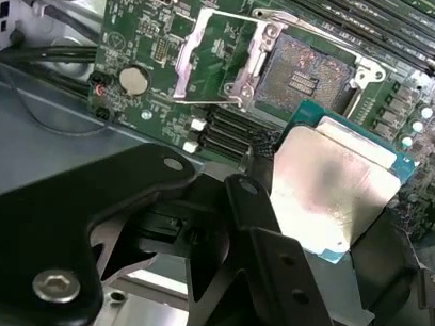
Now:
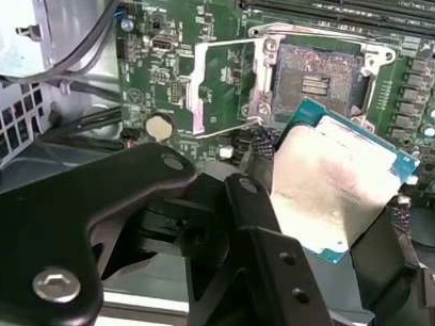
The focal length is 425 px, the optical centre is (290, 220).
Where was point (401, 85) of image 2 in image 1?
[382, 106]
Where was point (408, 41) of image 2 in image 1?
[400, 66]
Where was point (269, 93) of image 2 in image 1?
[256, 77]
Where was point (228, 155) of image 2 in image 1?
[200, 127]
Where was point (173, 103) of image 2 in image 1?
[155, 60]
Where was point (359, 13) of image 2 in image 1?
[363, 26]
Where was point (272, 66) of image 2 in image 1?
[267, 52]
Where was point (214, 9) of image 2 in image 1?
out of view
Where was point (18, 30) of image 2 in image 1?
out of view
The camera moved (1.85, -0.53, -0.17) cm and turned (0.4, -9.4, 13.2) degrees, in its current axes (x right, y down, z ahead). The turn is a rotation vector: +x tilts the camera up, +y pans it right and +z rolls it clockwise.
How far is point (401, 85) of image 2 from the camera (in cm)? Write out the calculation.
Same point in image 1: (382, 106)
Lens distortion: small
With the camera's turn undone = (382, 106) rotated by (-0.4, 9.4, -13.2) degrees = (427, 77)
Disparity in x = 427 - 401 = 26 px
Pixels from centre = 427 - 290 = 137 px
Depth = (focal length * move right - pixels from centre * move ahead) / disparity = (425 * 1.85 - 137 * (-0.17)) / 26 = (786.25 - (-23.29)) / 26 = 809.54 / 26 = 31.1 cm
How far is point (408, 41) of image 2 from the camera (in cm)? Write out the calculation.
Same point in image 1: (400, 66)
Lens distortion: small
With the camera's turn undone = (400, 66) rotated by (-0.4, 9.4, -13.2) degrees = (437, 31)
Disparity in x = 437 - 408 = 29 px
Pixels from centre = 437 - 290 = 147 px
Depth = (focal length * move right - pixels from centre * move ahead) / disparity = (425 * 1.85 - 147 * (-0.17)) / 29 = (786.25 - (-24.99)) / 29 = 811.24 / 29 = 28.0 cm
